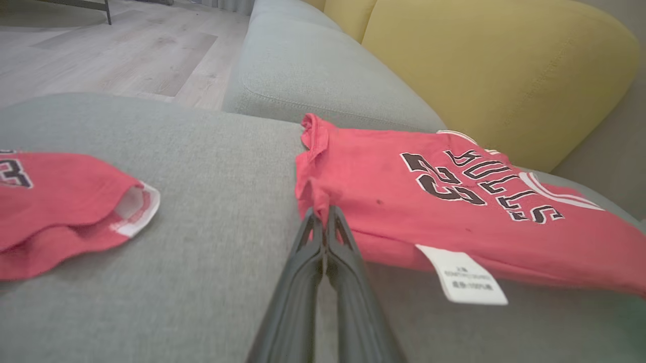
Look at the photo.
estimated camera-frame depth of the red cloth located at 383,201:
20.6 cm
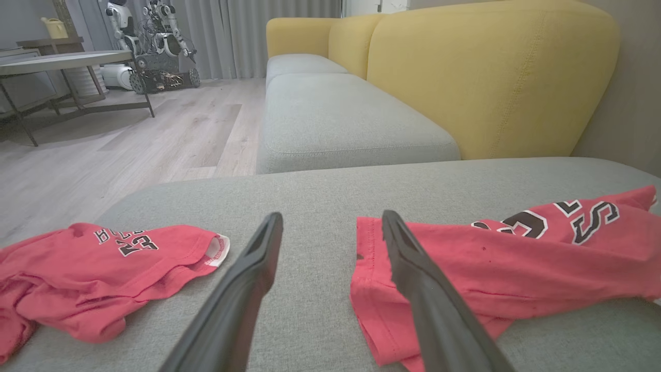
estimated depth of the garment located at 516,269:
20.6 cm
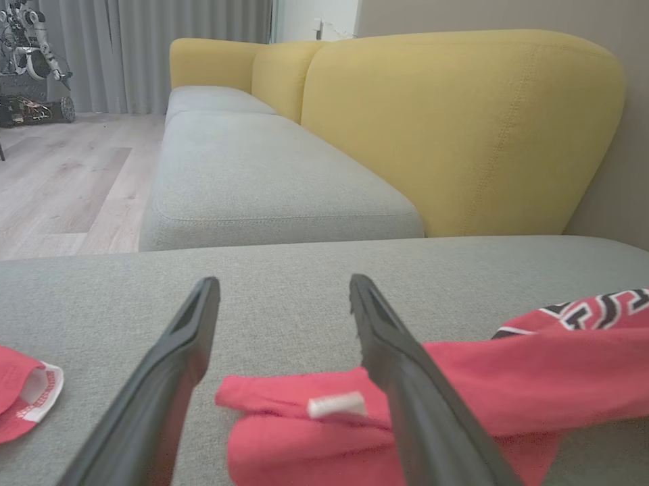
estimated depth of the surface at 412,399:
6.7 cm
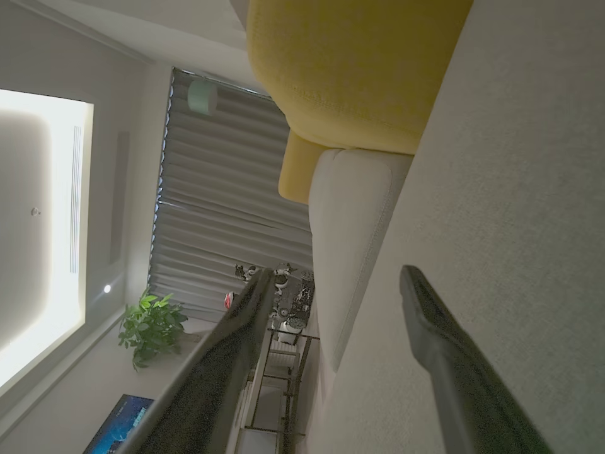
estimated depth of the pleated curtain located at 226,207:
397.7 cm
